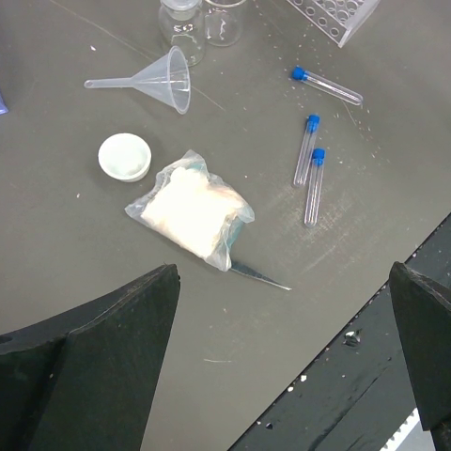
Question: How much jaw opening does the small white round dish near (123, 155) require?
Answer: 4.5 centimeters

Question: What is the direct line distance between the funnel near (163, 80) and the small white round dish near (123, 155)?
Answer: 8.0 centimeters

